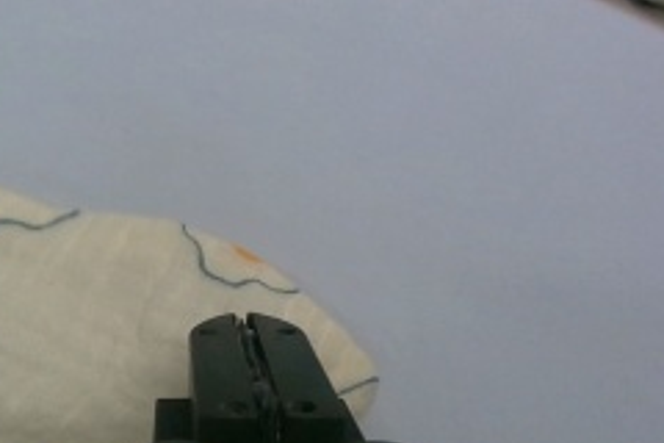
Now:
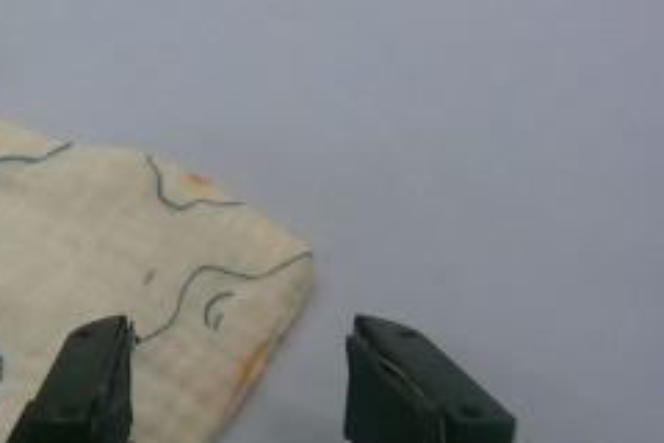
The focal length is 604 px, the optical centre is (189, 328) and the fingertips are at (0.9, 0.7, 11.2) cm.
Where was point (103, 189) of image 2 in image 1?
[130, 261]
